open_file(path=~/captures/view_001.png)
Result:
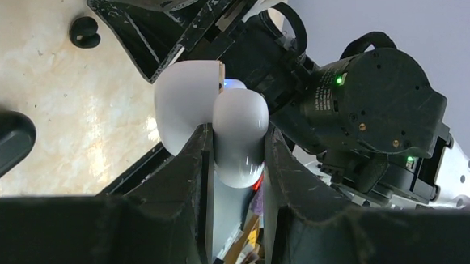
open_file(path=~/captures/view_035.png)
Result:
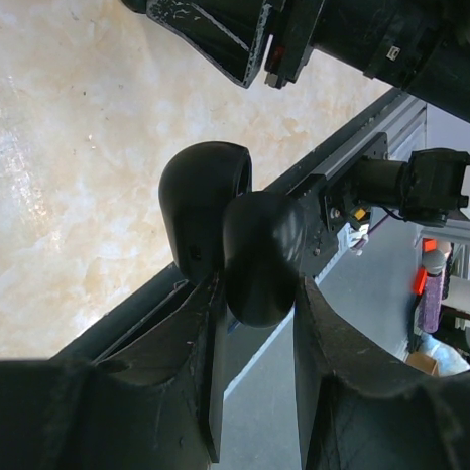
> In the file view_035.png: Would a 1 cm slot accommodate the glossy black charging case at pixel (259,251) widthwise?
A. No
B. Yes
A
